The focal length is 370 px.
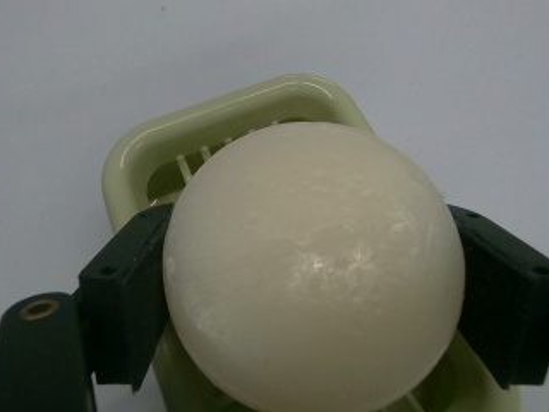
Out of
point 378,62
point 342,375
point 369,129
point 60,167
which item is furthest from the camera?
point 378,62

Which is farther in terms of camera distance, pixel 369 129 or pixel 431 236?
pixel 369 129

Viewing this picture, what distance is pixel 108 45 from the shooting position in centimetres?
16.6

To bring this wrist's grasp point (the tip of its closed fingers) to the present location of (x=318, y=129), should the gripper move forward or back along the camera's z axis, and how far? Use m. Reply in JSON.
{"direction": "back", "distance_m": 0.030}

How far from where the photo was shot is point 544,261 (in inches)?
2.80

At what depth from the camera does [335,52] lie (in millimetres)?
171

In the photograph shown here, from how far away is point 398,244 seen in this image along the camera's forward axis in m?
0.071

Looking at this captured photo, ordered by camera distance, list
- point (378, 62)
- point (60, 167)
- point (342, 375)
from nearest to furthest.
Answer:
point (342, 375)
point (60, 167)
point (378, 62)

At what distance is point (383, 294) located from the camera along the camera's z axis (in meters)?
0.068

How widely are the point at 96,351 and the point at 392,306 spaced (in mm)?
55

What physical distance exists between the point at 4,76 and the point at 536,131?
230 mm

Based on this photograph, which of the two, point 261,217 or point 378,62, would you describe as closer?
point 261,217

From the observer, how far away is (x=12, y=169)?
0.468ft

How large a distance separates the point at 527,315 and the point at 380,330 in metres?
0.027

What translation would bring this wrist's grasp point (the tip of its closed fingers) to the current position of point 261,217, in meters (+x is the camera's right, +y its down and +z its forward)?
(-0.009, -0.005, -0.042)

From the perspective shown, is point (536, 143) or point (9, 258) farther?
point (536, 143)

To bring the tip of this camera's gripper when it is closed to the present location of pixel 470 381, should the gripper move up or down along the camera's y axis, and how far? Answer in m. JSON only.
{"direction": "down", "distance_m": 0.036}

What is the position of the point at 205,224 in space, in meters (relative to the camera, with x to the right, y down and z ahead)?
(-0.014, 0.004, 0.074)

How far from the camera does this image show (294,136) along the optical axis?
0.269 feet

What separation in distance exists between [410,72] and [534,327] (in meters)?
0.129

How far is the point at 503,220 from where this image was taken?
14.4 centimetres

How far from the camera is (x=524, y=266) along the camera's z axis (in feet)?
0.229

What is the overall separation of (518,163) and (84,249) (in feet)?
0.566

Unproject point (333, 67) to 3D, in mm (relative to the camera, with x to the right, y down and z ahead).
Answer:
(26, -62, 167)

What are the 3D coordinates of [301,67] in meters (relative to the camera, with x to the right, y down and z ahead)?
(0.012, -0.062, 0.167)

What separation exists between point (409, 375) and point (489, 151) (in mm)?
120

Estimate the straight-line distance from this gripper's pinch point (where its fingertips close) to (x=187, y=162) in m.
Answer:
0.044
